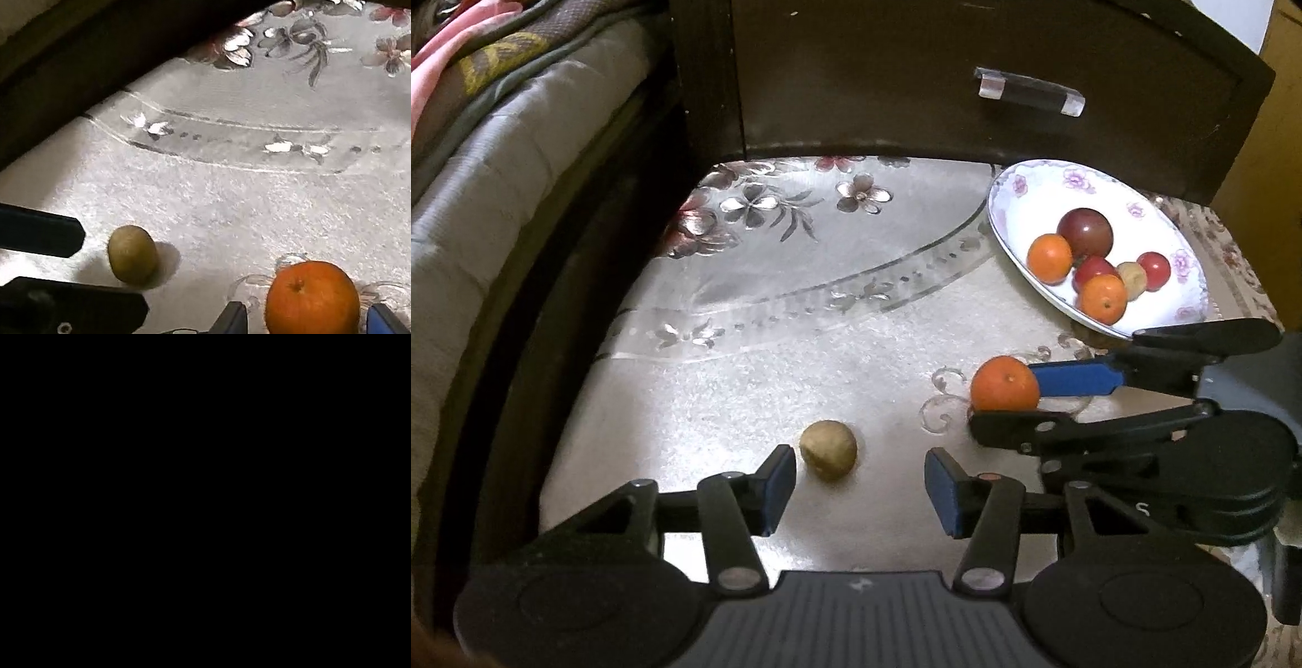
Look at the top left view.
Q1. Please report the distance between the lens and the flowered tablecloth at x=244, y=201. I need it in mm.
A1. Depth: 219 mm.

Q2. From this vantage point, how far off is pixel x=188, y=164? I need it in mm.
A2. 252 mm, roughly.

Q3. camera to pixel x=160, y=181 distance pls
I need it in mm.
A3. About 251 mm.

